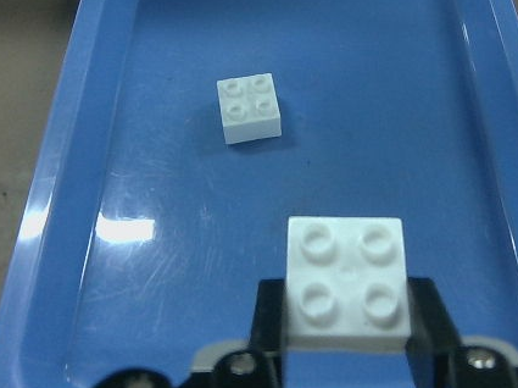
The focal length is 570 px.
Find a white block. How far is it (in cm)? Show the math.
Location: (345, 283)
Endpoints: (348, 217), (348, 349)
Span in pixels = 349 − 217 = 132 px
Physical span ≈ 3.4 cm
Distance from the camera = focal length × physical span ÷ span in pixels = 570 × 3.4 ÷ 132 = 14.7 cm
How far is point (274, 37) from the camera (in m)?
0.372
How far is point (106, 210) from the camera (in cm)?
30.1
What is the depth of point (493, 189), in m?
0.310
